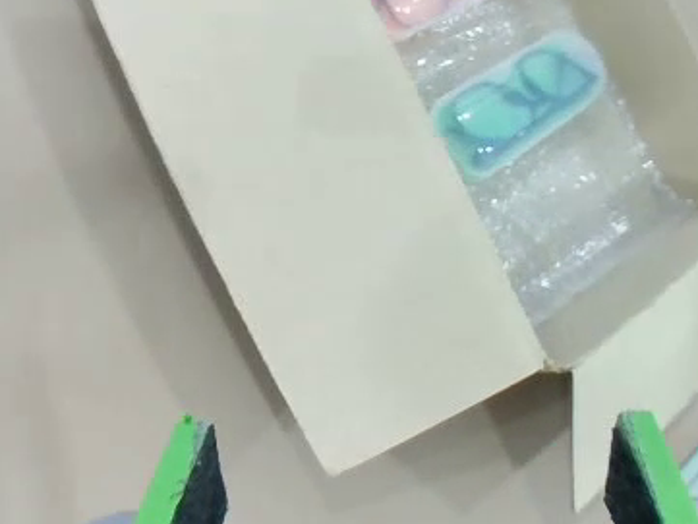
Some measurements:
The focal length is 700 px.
Distance of pixel (x=524, y=43) from the lens?
~50.3 cm
Measure the straight-line distance from pixel (x=242, y=190) to pixel (x=524, y=43).
~27.8 cm
Can you estimate how far pixel (x=296, y=134) is from pixel (x=461, y=428)?
~22.3 cm
what depth is pixel (x=84, y=128) at
~37.0 cm
Determine whether pixel (x=296, y=134) is positioned at a distance of less than 80 cm from the camera. Yes or no?
Yes
Check whether the distance from the camera to pixel (x=240, y=37) is below 60 cm. Yes or no?
Yes
